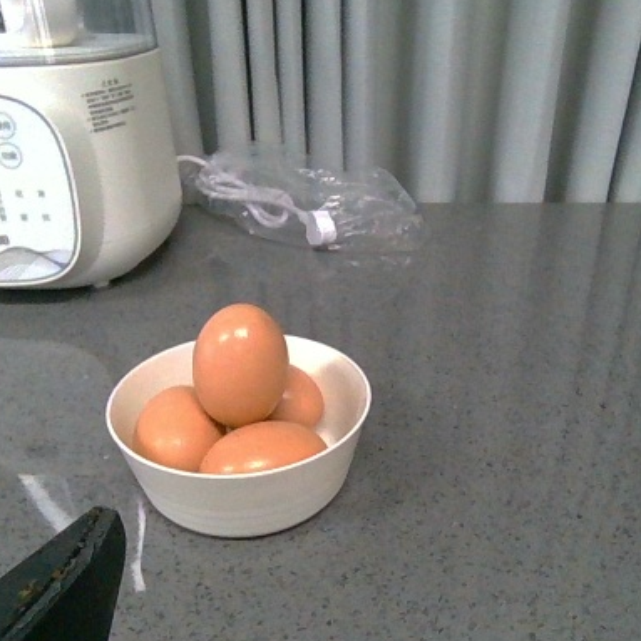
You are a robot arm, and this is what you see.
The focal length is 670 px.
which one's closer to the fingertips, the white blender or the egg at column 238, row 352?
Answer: the egg
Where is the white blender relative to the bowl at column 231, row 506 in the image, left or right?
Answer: left
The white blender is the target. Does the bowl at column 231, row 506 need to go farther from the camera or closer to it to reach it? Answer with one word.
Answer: farther
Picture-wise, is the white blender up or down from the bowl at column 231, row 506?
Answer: up
